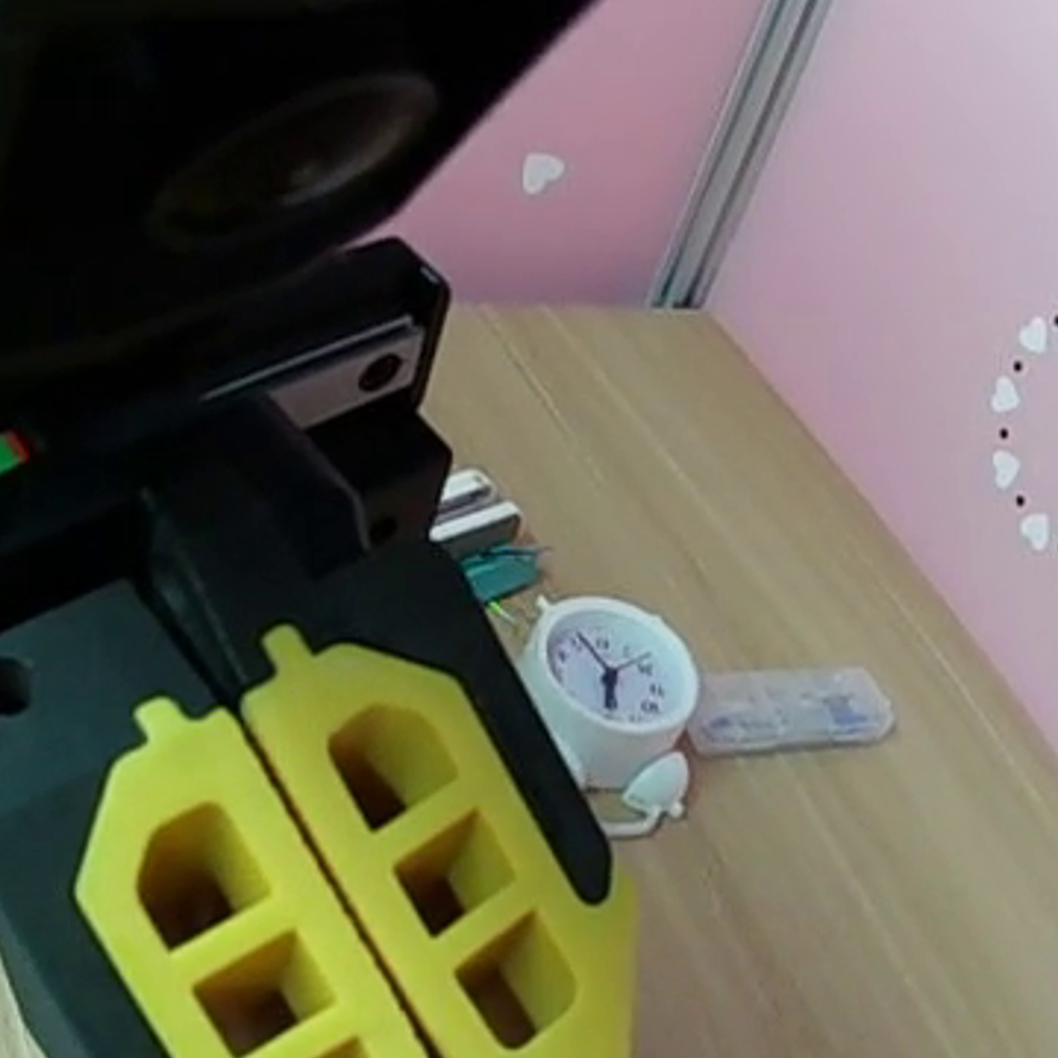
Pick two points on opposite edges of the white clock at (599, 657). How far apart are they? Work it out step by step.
Physical span ≈ 9.0 cm
Endpoints: (566, 599), (659, 759)
Apparent span = √((659 − 566)² + (759 − 599)²) = 185 px
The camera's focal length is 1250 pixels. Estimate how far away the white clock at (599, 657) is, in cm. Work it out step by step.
Depth = focal length × physical span ÷ apparent span = 1250 × 9.0 ÷ 185 = 60.8 cm
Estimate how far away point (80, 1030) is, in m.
0.10
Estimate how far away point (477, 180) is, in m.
0.87
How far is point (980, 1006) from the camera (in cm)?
54.2
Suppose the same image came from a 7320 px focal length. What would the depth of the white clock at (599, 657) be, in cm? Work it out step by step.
Depth = focal length × physical span ÷ apparent span = 7320 × 9.0 ÷ 185 = 356.1 cm
